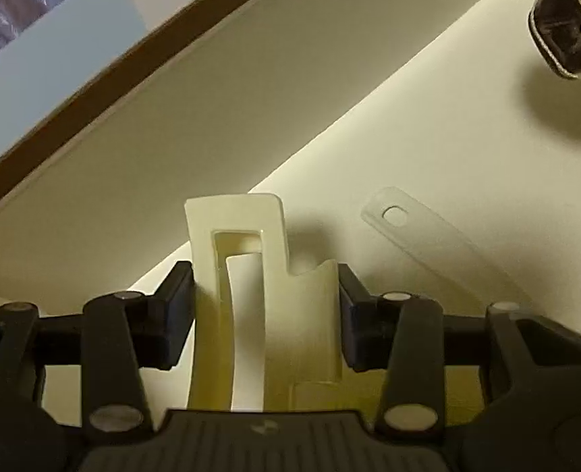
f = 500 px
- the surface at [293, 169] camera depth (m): 0.243
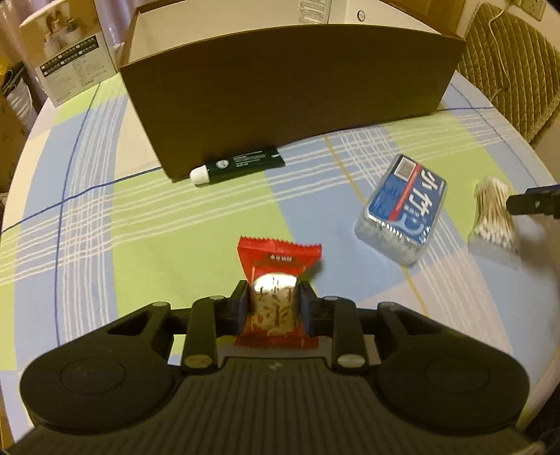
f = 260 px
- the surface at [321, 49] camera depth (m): 0.159
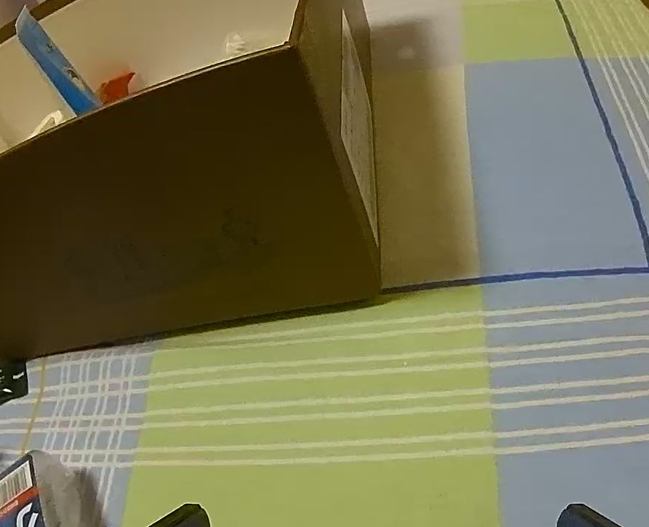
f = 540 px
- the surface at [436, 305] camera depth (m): 0.218
